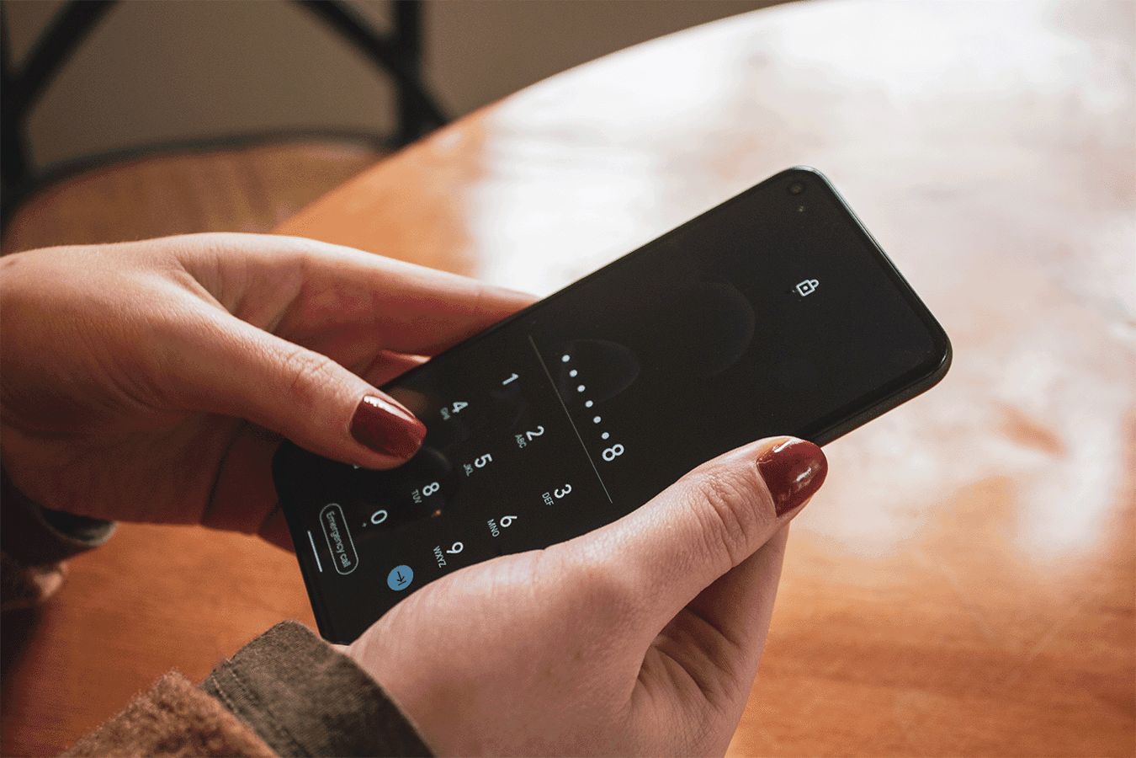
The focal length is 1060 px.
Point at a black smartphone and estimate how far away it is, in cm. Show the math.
Location: (618, 396)
Edge pixels: (295, 550), (891, 264)
Size in the image = √((891 - 295)² + (550 - 264)²) = 661 px
Real size ≈ 13.6 cm
Distance from the camera = focal length · real size / size in the image = 1060 · 13.6 / 661 = 21.8 cm
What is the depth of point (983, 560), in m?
0.22
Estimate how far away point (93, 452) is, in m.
0.25
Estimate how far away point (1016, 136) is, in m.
0.30
